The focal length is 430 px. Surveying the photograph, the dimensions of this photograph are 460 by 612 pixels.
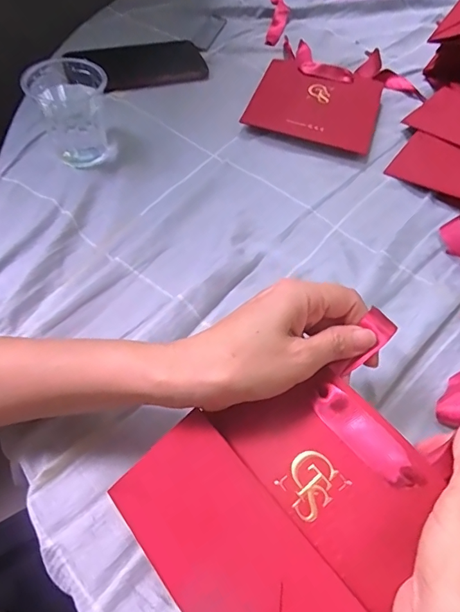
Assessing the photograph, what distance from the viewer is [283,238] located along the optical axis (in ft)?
1.30

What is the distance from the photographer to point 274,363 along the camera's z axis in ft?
0.71

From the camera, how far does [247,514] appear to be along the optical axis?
22.7cm

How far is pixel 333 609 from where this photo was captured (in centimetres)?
20.1

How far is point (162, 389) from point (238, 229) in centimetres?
21.4

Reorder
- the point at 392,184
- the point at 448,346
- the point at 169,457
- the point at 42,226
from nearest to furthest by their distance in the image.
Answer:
the point at 169,457, the point at 448,346, the point at 42,226, the point at 392,184

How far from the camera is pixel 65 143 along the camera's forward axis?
44.9 centimetres

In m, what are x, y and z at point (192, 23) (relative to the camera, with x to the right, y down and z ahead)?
(-0.052, -0.388, 0.596)

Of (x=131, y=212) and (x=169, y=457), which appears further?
(x=131, y=212)

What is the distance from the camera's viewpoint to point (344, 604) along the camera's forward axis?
0.20 meters

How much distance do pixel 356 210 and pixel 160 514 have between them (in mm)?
326

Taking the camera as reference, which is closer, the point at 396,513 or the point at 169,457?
the point at 396,513

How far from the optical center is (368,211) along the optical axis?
42.8 centimetres

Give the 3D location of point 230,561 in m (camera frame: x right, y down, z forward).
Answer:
(0.000, 0.131, 0.224)

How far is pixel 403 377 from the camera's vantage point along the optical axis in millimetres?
329

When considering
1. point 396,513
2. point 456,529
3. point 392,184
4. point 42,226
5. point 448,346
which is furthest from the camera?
point 392,184

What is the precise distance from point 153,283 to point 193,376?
164mm

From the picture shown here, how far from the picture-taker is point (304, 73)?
0.52 metres

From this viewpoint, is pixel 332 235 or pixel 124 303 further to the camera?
pixel 332 235

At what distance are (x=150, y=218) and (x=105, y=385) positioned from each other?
8.47 inches

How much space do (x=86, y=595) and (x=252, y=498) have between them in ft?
0.36

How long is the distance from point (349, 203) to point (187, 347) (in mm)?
280

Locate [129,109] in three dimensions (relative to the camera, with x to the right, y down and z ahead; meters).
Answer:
(-0.113, -0.220, 0.486)
